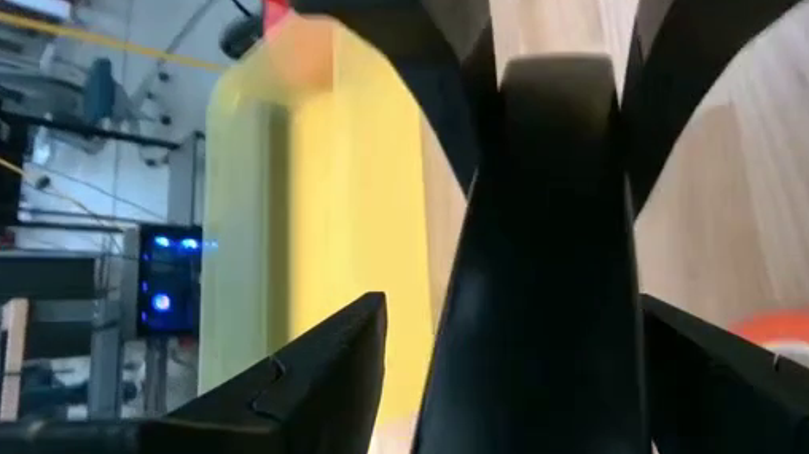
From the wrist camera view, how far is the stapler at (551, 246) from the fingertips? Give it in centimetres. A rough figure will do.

roughly 2 cm

